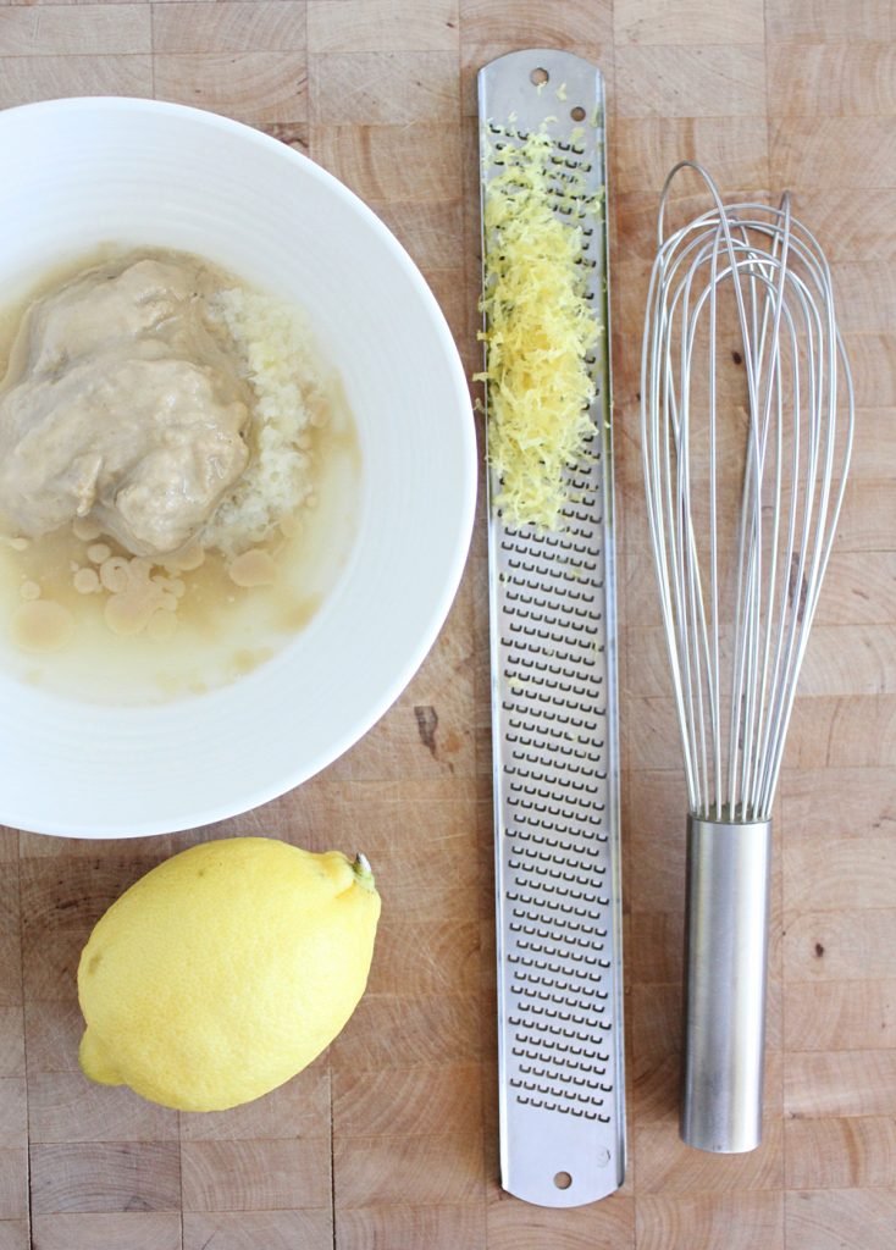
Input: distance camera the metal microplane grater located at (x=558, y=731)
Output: Roughly 44.8 cm from the viewpoint.
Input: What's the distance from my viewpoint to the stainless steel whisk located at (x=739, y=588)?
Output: It's roughly 45.3 cm from the lens.
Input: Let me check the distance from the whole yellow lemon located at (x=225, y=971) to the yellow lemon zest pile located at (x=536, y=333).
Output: I get 18.7 cm.
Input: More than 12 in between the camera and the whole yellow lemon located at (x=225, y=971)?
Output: Yep
